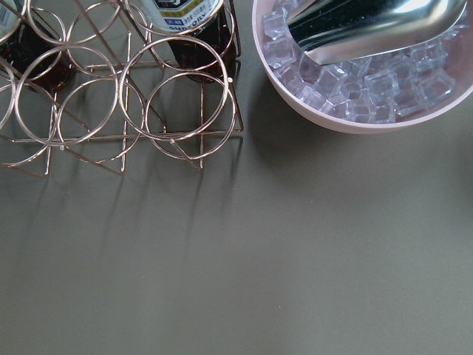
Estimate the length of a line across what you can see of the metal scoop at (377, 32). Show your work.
Real size: about 12.2 cm
Endpoints: (290, 32), (442, 32)
Size in pixels = 442 - 290 = 152 px
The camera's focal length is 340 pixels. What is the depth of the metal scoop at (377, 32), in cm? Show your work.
Depth = focal length * real size / size in pixels = 340 * 12.2 / 152 = 27.3 cm
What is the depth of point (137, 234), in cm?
36.9
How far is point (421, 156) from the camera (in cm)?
35.5
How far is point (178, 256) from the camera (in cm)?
36.0
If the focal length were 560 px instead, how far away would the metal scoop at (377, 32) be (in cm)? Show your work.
Depth = focal length * real size / size in pixels = 560 * 12.2 / 152 = 44.9 cm
